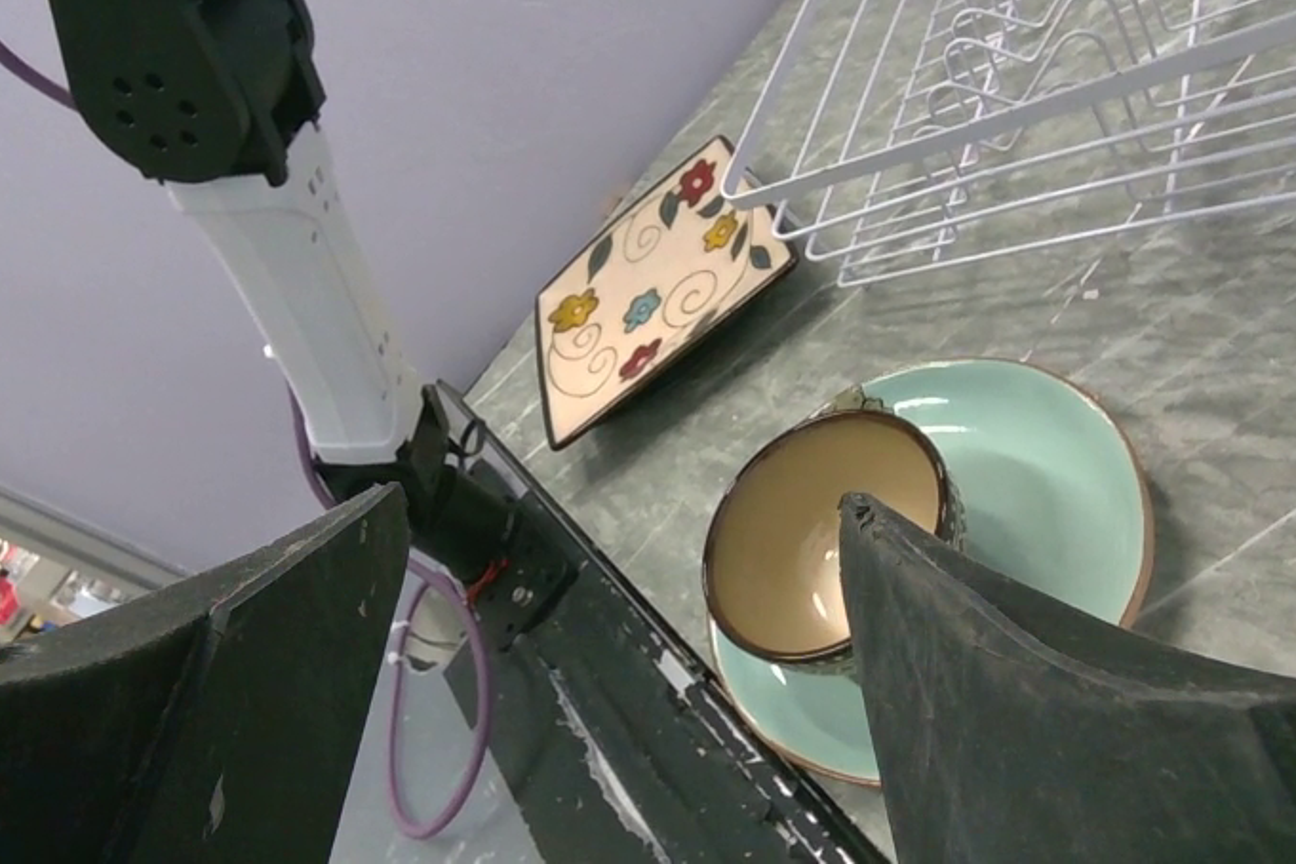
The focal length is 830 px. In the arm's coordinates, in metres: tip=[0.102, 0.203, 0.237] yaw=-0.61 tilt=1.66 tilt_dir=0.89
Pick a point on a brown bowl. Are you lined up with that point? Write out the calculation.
Brown bowl: at (855, 453)
Going straight down, the gripper lands at: (1088, 849)
Gap right in the picture ≈ -0.024 m
Gap up in the picture ≈ 0.151 m
Picture right, in the arm's axes = (cos(yaw), sin(yaw)) = (cos(-0.61), sin(-0.61)) = (0.820, -0.573)
Picture up, in the arm's axes = (-sin(yaw), cos(yaw)) = (0.573, 0.820)
Move = gap right × picture right + gap up × picture up = -0.024 × (0.820, -0.573) + 0.151 × (0.573, 0.820) = (0.067, 0.138) m
New position = tip + move = (0.102, 0.203) + (0.067, 0.138) = (0.169, 0.341) m
Length of the move = √(0.067² + 0.138²) = 0.153 m
Lined up (within 0.02 m)? 0.153 ≥ 0.02, so no
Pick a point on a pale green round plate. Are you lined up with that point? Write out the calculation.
Pale green round plate: at (1028, 440)
Going straight down, the gripper lands at: (1088, 849)
Gap right in the picture ≈ 0.037 m, ignoring height (the point only appears left of the landing spot because of the viewpoint)
Gap up in the picture ≈ 0.153 m
Picture right, in the arm's axes = (cos(yaw), sin(yaw)) = (cos(-0.61), sin(-0.61)) = (0.820, -0.573)
Picture up, in the arm's axes = (-sin(yaw), cos(yaw)) = (0.573, 0.820)
Move = gap right × picture right + gap up × picture up = 0.037 × (0.820, -0.573) + 0.153 × (0.573, 0.820) = (0.118, 0.104) m
New position = tip + move = (0.102, 0.203) + (0.118, 0.104) = (0.220, 0.307) m
Length of the move = √(0.118² + 0.104²) = 0.157 m
Lined up (within 0.02 m)? 0.157 ≥ 0.02, so no
